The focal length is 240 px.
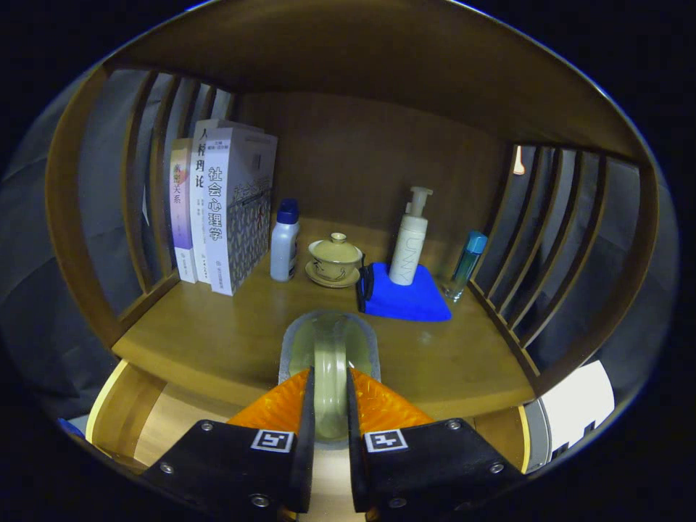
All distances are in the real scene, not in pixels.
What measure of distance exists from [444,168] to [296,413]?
0.446 metres

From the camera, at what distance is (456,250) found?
0.455 meters

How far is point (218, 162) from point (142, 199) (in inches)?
4.13

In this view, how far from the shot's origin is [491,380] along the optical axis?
0.219 m

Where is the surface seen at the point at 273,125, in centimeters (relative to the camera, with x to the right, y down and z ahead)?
(-12.5, -27.8, 33.9)

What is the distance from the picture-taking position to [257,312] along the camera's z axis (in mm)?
279

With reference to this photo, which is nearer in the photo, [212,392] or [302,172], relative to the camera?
[212,392]

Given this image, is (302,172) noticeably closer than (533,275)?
No

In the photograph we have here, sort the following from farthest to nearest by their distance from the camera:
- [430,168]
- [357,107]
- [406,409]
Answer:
1. [430,168]
2. [357,107]
3. [406,409]

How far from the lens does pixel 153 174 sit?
0.620ft

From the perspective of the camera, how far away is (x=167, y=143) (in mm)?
189

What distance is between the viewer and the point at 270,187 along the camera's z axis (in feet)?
1.204

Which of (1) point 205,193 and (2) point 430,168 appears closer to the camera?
(1) point 205,193

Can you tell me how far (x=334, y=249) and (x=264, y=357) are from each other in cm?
19.9

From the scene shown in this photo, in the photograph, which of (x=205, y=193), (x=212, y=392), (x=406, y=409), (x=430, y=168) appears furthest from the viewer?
(x=430, y=168)

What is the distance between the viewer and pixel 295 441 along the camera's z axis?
55 millimetres

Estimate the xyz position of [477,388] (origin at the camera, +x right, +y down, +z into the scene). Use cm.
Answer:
(15.6, 16.8, 20.8)

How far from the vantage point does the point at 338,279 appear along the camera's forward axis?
1.156ft

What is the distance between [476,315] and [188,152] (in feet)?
1.659

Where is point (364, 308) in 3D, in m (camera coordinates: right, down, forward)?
(0.023, 0.074, 0.319)

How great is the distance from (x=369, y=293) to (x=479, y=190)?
0.314m

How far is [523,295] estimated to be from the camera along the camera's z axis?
11.32 inches

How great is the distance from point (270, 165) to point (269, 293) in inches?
9.19
